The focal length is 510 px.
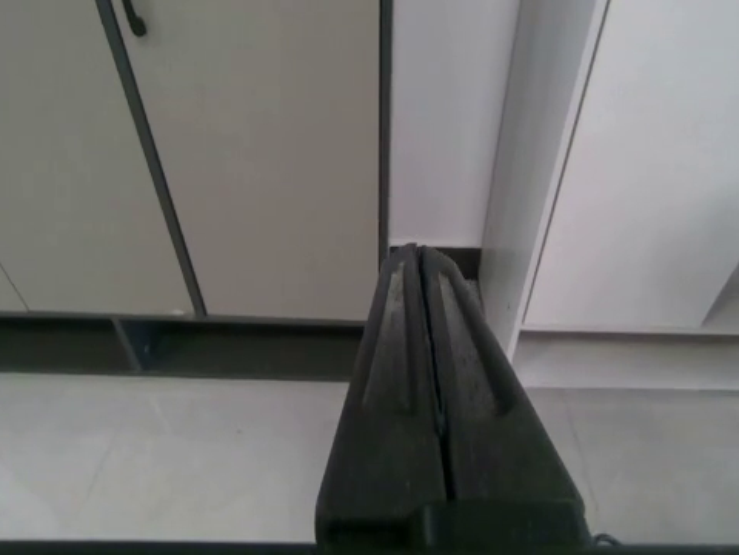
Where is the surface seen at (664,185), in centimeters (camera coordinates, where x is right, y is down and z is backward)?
(36.6, -11.4, -61.7)

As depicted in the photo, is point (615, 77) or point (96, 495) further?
point (96, 495)

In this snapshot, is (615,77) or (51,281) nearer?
(615,77)

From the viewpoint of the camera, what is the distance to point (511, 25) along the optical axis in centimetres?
78.0

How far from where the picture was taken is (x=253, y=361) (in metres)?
0.863

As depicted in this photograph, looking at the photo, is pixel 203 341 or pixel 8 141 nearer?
pixel 8 141

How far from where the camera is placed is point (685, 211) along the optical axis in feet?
2.101

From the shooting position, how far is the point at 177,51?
530 millimetres

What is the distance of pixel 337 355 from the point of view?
0.863 metres

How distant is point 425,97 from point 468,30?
0.124 m

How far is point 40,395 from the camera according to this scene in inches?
33.67

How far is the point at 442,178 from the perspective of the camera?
0.951 metres

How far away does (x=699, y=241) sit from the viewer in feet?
2.196

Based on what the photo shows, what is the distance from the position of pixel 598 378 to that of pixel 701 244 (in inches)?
11.87

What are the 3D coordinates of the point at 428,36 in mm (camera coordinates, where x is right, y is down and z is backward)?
(94, -384, -803)

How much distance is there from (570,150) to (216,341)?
64.5cm

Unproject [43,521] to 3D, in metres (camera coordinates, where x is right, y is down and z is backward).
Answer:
(-0.463, 0.348, -0.708)

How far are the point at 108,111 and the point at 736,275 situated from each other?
38.50 inches

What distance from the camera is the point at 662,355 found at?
892 mm

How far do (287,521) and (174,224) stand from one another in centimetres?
44.3

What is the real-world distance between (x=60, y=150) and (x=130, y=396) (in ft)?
1.427
